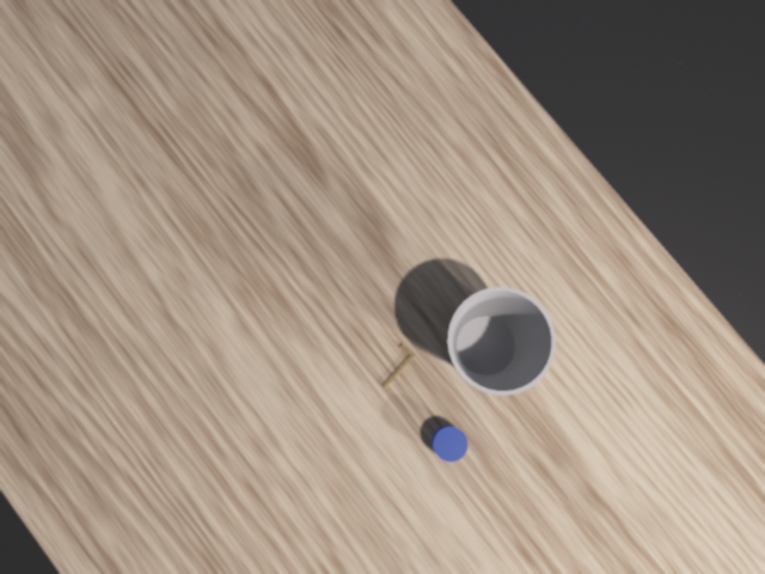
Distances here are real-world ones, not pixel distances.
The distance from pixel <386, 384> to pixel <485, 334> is 4 inches.
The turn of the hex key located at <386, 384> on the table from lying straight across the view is 48 deg.
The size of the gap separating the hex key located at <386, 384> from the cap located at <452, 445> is 2 inches.
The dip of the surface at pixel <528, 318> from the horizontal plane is 81 deg.
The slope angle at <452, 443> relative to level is 0 deg.
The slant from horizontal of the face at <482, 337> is 0 deg.
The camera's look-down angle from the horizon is 82 deg.
